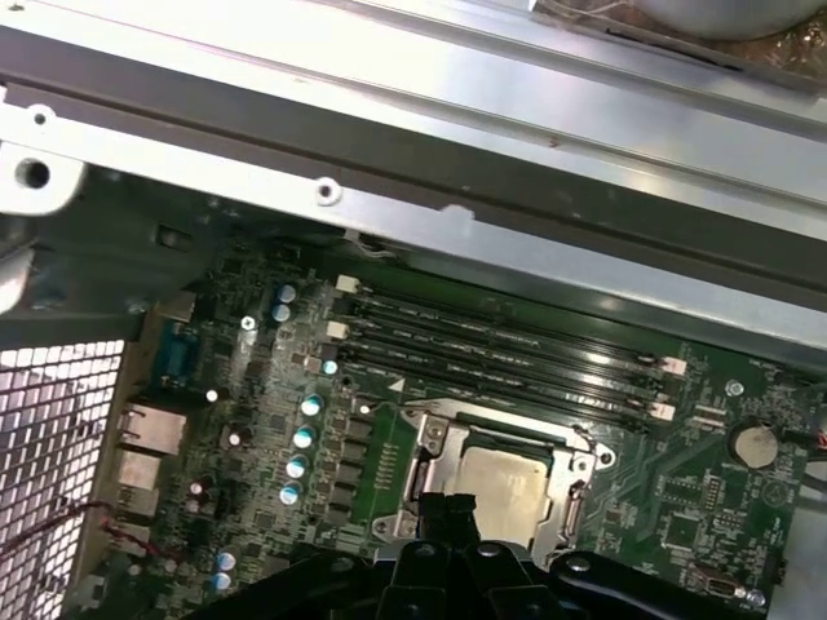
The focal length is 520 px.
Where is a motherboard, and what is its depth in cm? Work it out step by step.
Pixel: (331, 386)
Edge pixels: (123, 422), (798, 493)
Apparent size = sqrt((798 - 123)^2 + (493 - 422)^2) = 679 px
Real size ≈ 30.7 cm
Depth = focal length * real size / apparent size = 520 * 30.7 / 679 = 23.5 cm
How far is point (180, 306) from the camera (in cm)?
21.0
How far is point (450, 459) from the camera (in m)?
0.23
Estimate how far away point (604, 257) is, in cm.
8.9
